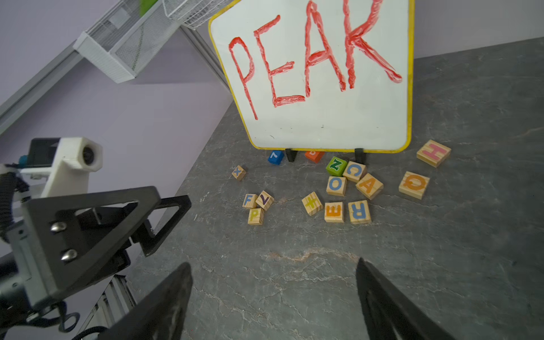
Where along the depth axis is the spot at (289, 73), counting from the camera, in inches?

13.5 inches

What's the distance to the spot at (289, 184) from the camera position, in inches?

16.3 inches

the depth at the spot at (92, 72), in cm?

48.6 centimeters

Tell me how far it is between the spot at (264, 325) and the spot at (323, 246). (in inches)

5.9 inches

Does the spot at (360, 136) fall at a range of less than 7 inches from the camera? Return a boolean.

false

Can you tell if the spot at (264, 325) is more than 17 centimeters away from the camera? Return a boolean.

true

